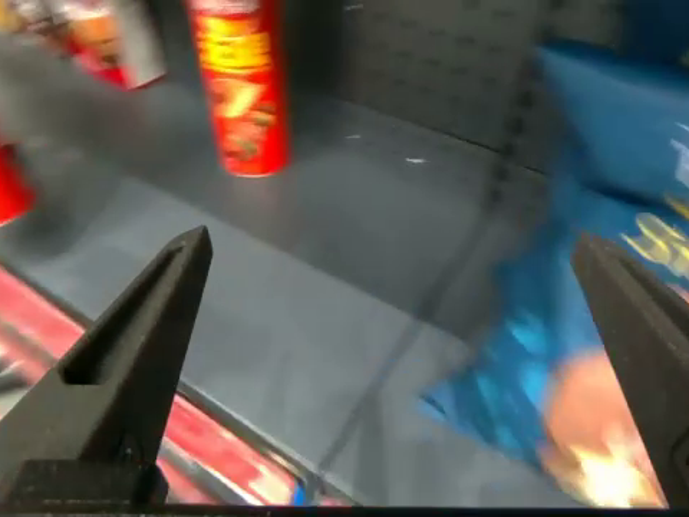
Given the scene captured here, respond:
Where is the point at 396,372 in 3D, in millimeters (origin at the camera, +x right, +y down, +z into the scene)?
(36, 78, 319)

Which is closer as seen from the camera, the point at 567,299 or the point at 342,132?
the point at 567,299

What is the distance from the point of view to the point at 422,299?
35.3cm

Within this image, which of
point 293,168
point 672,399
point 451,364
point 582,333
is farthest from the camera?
point 293,168

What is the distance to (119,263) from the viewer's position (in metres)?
0.380

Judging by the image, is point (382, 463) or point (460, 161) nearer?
point (382, 463)

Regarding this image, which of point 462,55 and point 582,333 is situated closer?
point 582,333

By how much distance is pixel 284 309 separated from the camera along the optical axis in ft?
1.160

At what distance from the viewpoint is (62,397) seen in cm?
7.3

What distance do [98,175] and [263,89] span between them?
178 millimetres

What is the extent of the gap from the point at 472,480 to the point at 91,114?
50.1 cm

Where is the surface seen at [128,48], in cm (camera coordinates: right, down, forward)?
(-24.2, -23.6, 53.1)

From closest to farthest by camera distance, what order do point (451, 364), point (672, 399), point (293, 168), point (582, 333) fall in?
point (672, 399) < point (582, 333) < point (451, 364) < point (293, 168)

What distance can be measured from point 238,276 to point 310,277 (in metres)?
0.057

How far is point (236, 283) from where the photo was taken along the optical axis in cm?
37.0

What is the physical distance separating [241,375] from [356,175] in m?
0.207

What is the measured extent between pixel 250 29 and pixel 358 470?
32.5cm

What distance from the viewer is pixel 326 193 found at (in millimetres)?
423

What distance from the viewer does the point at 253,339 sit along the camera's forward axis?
0.340 m

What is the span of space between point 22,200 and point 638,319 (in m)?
0.408

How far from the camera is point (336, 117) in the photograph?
47.7cm

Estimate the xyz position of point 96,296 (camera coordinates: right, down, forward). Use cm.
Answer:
(-18.7, 2.9, 36.0)

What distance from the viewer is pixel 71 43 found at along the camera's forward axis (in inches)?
22.46
